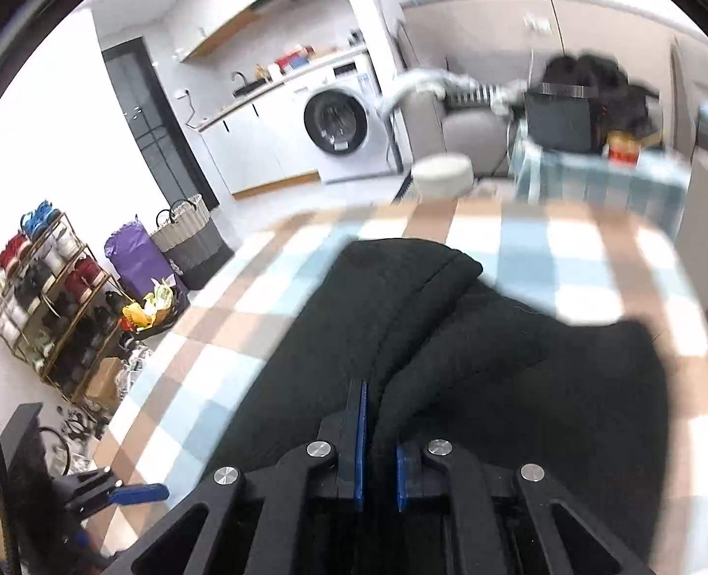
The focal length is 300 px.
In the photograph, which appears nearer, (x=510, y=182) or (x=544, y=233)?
(x=544, y=233)

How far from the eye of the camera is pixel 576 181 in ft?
2.242

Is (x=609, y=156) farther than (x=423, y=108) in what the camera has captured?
No

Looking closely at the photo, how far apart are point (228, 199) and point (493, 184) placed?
283.5 cm

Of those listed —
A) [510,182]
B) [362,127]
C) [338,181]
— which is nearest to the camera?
[510,182]

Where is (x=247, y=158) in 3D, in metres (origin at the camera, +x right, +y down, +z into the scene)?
(-1.067, -1.298, 2.697)

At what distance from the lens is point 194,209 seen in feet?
4.882

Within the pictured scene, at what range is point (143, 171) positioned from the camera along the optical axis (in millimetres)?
1620

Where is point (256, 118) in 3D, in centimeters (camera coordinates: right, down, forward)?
(-88.5, -153.3, 231.9)

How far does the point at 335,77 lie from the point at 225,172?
177.6 centimetres

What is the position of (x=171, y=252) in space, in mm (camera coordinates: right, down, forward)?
(-1072, -231, 1535)

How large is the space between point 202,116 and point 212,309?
3.255 meters

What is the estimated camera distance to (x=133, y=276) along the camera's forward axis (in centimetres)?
137.8

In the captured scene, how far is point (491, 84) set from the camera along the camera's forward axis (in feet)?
5.489

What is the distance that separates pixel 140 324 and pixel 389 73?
1.965 metres

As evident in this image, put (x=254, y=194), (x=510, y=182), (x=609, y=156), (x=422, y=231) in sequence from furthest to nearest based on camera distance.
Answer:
(x=254, y=194), (x=510, y=182), (x=609, y=156), (x=422, y=231)

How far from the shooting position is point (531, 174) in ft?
2.569

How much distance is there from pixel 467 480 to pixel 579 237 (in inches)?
13.77

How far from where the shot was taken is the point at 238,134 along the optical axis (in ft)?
8.312

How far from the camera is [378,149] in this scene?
2.003 m

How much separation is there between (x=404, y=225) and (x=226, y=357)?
29.1 centimetres

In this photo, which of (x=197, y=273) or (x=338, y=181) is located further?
(x=338, y=181)

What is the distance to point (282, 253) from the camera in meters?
0.478
